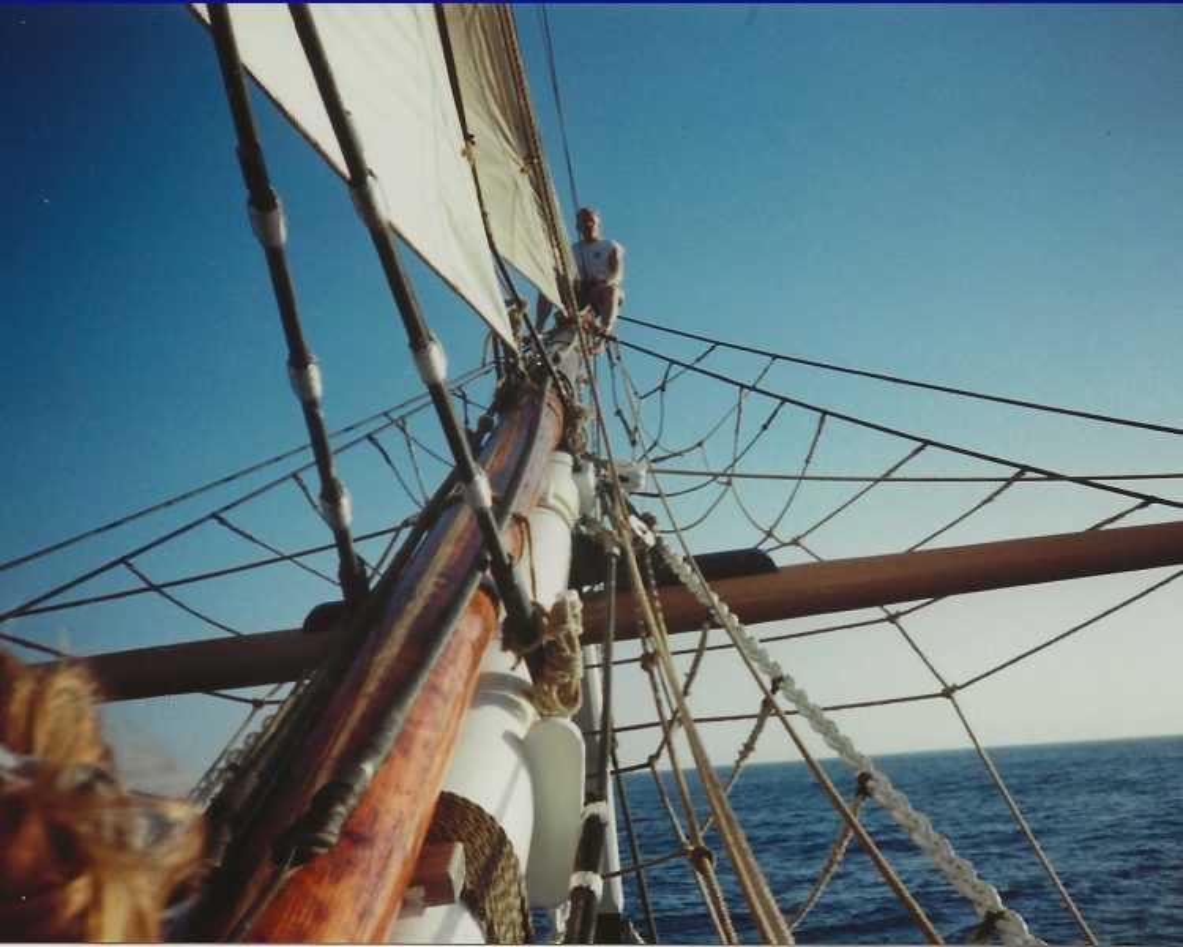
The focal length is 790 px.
### distance from the rope knot located at (560, 658) to pixel (3, 763)?
Options: 4.7 ft | 2.4 ft
4.7 ft

### Depth check: which is nearer the camera, pixel (3, 756) or pixel (505, 624)?
Options: pixel (505, 624) | pixel (3, 756)
pixel (3, 756)

### am i right that pixel (466, 813) is further from camera than the rope knot located at (560, 658)
Options: Yes | No
No

### Estimate how far pixel (505, 624) lies from pixel (466, 813) in the physical scene.
Options: 3.0 ft | 2.2 ft
2.2 ft

### distance from camera to pixel (3, 763)?
Options: 0.6 ft | 1.1 ft | 3.5 ft | 2.0 ft
3.5 ft

